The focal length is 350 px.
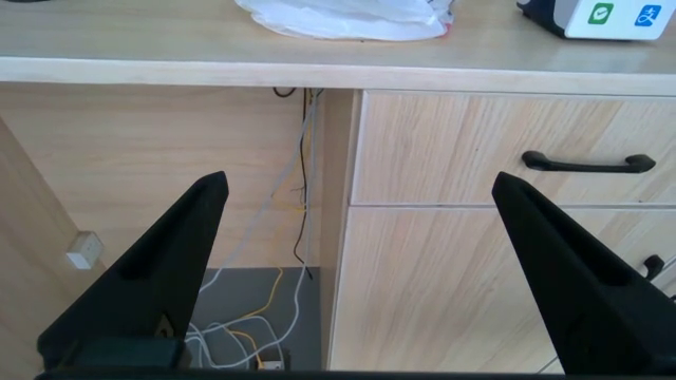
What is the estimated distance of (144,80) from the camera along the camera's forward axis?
0.845 feet

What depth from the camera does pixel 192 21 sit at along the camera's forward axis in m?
0.313

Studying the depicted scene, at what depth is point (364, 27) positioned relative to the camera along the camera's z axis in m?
0.280

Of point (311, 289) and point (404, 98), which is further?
point (311, 289)

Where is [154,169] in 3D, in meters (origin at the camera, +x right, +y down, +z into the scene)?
(-0.475, -0.070, 0.903)

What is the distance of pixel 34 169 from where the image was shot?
2.863 feet

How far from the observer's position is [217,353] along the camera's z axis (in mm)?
1011

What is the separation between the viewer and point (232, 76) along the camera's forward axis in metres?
0.259

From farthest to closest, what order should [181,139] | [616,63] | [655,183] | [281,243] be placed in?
[281,243] > [181,139] > [655,183] > [616,63]

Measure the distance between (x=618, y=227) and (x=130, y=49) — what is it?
534mm

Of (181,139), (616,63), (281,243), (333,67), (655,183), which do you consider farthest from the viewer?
(281,243)

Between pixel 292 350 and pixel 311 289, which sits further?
pixel 311 289

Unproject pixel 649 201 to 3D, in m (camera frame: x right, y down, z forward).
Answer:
(0.343, 0.005, 0.385)

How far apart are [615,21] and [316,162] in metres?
0.636

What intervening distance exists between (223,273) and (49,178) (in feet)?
1.795

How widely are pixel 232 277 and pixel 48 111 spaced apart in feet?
2.197

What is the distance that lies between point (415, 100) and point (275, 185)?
713mm

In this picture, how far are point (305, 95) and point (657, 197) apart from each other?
0.624 m

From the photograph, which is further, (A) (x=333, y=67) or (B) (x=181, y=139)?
(B) (x=181, y=139)

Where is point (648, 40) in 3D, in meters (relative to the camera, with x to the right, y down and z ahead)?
(0.294, -0.148, 0.333)

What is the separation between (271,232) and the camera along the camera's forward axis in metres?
1.080

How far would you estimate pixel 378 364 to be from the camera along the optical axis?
651 millimetres

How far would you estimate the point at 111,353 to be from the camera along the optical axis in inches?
2.53
